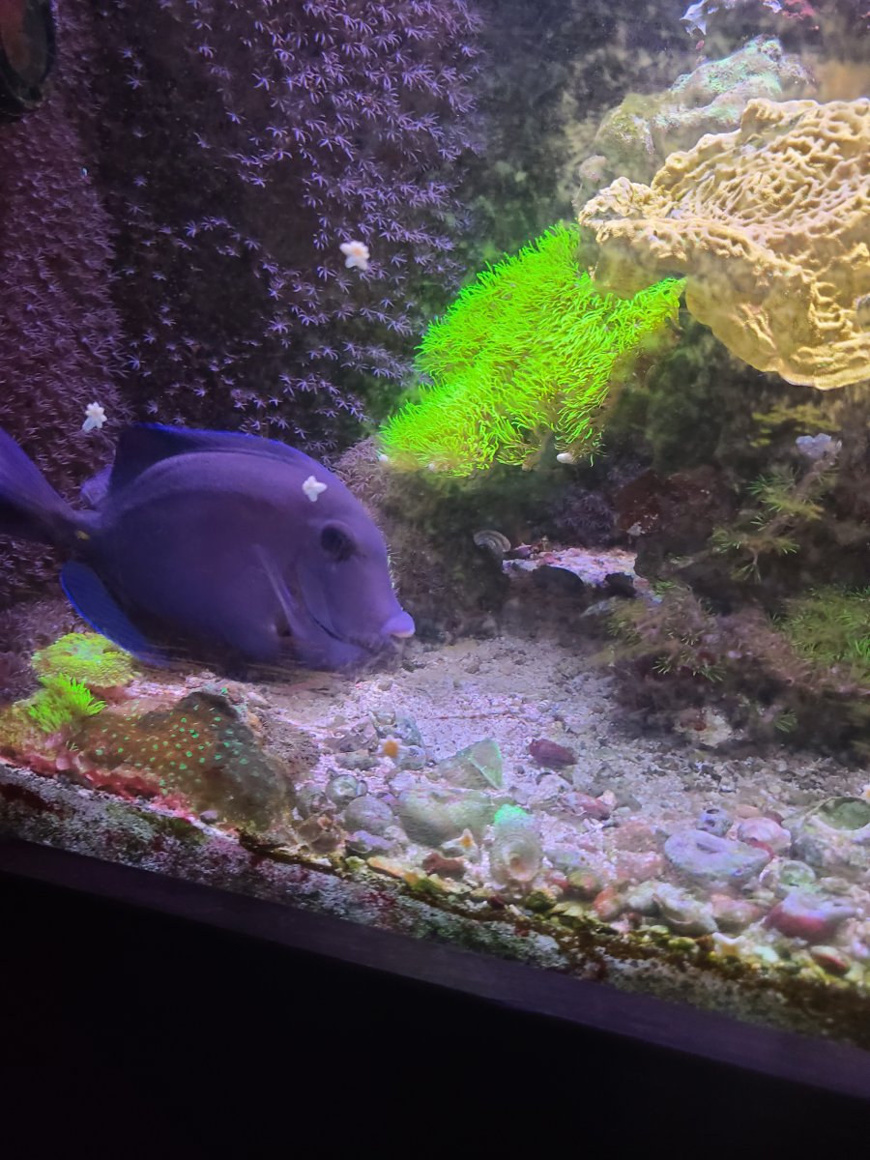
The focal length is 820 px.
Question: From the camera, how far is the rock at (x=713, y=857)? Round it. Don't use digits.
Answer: Twenty-eight centimetres.

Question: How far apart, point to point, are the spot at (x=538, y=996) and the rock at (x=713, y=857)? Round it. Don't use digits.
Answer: Eight centimetres.

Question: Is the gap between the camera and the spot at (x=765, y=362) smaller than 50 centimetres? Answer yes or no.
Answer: Yes.

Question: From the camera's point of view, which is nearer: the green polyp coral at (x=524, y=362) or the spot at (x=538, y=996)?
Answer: The spot at (x=538, y=996).

